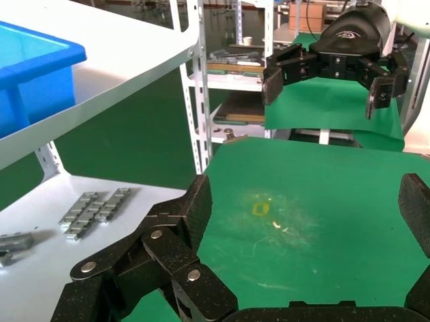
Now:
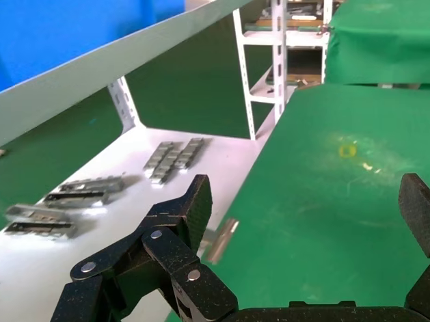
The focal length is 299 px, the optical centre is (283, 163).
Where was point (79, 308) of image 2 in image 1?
on the gripper
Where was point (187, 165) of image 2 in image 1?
[108, 219]
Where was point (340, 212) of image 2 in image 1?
[242, 274]
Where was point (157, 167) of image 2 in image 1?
[75, 221]
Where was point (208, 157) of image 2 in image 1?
[132, 209]
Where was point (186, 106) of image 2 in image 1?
[132, 140]
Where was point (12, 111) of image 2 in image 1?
out of view
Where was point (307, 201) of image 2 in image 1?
[213, 263]
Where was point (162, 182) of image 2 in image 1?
[78, 237]
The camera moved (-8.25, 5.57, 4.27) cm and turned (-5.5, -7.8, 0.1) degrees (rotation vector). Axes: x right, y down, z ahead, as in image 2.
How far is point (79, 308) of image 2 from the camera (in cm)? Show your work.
In image 1: it moves with the camera, so can't triangulate
Depth by eye ≈ 7.8 cm
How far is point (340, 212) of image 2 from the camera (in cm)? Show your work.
In image 1: (242, 274)
Lens distortion: small
With the camera's turn undone = (242, 274) rotated by (5.5, 7.8, -0.1) degrees = (284, 242)
Parallax in x = 284 − 340 = -56 px
Pixels from centre = 284 − 283 = 1 px
Depth = (focal length × move right − pixels from centre × move ahead) / parallax = (299 × (-8.25) − 1 × 4.27) / (-56) = (-2466.75 − 4.27) / (-56) = -2471.02 / (-56) = 44.1 cm
